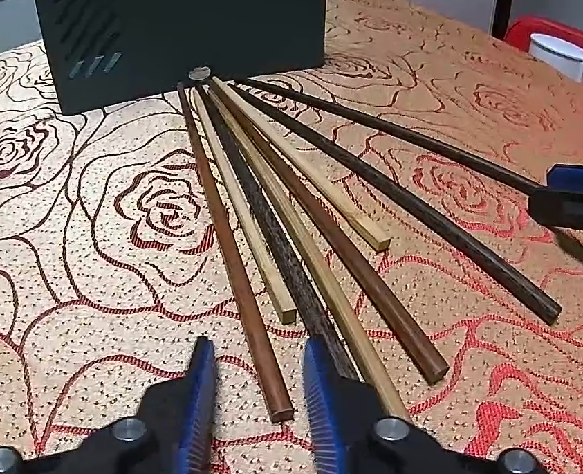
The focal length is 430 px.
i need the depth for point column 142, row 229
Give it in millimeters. 173 mm
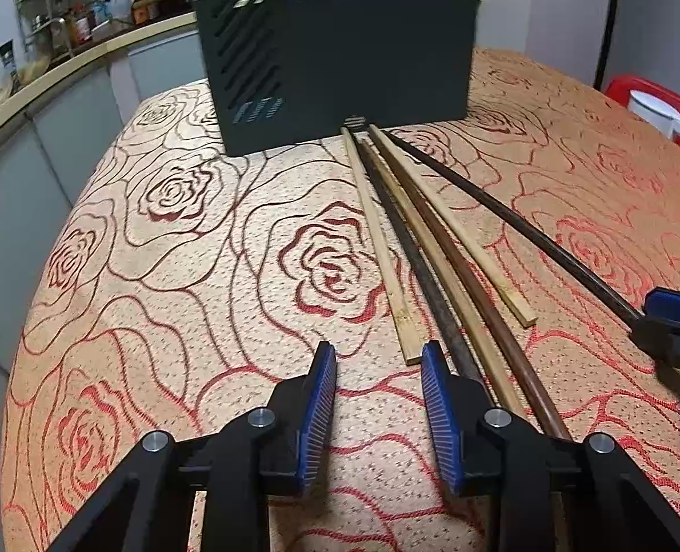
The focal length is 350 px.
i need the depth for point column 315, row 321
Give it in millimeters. 146 mm
